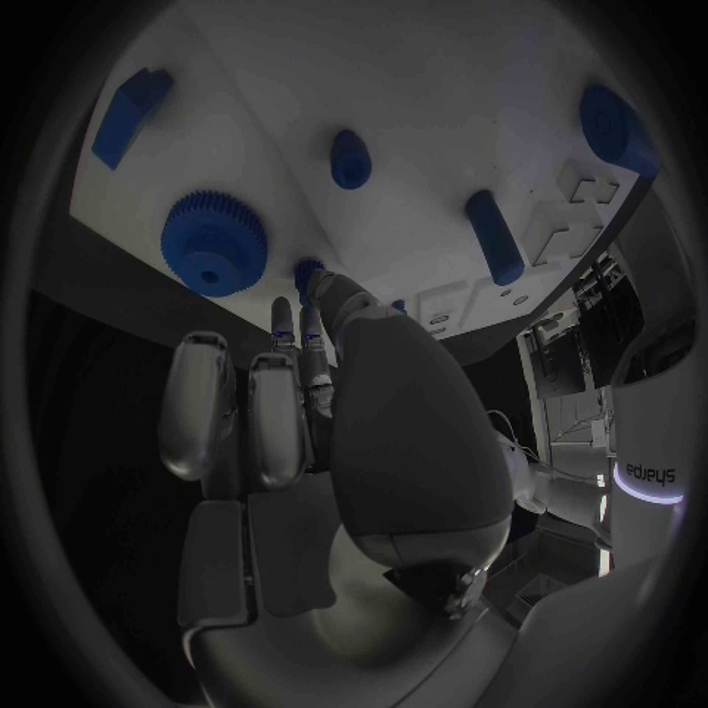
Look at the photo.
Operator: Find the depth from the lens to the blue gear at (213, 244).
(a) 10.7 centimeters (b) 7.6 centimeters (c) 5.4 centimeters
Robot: b
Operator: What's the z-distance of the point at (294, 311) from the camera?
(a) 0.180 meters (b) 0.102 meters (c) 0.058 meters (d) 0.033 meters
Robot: a
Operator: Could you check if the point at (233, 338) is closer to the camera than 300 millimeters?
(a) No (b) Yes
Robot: b
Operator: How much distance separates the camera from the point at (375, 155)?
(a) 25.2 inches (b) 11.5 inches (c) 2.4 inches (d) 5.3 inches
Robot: c
